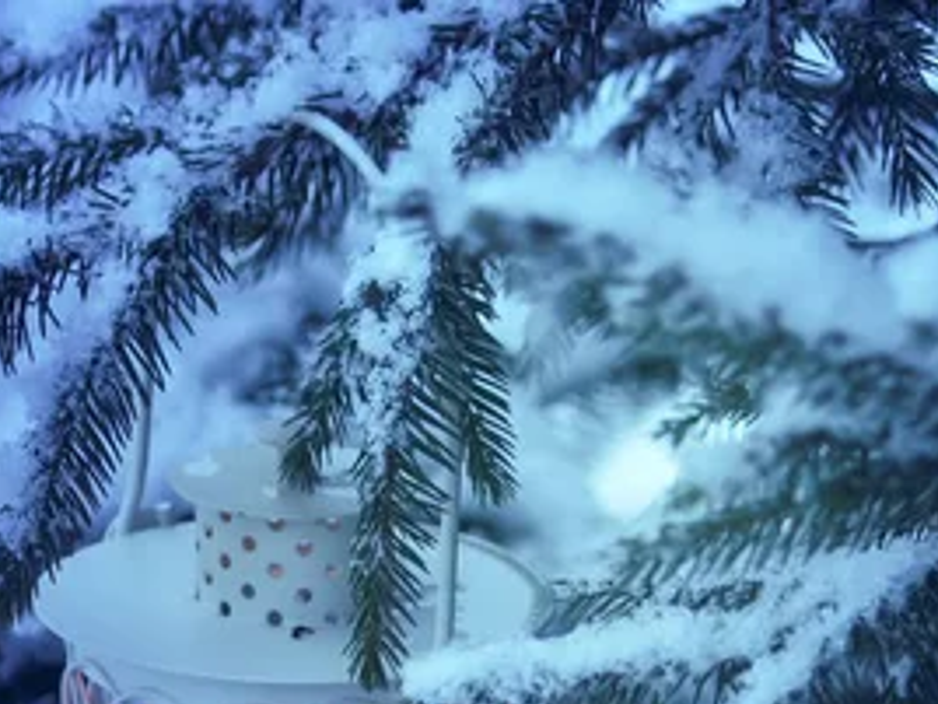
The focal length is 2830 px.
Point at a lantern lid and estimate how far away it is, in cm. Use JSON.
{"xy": [257, 590], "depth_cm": 72.0}
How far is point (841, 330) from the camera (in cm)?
49.8
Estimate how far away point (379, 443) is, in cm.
59.6
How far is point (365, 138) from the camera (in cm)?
65.3
